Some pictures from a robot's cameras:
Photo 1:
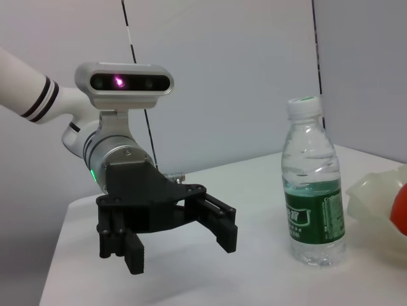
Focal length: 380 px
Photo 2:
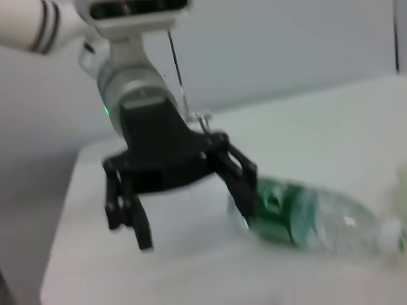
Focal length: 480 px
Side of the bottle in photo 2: right.
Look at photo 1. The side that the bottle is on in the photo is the right.
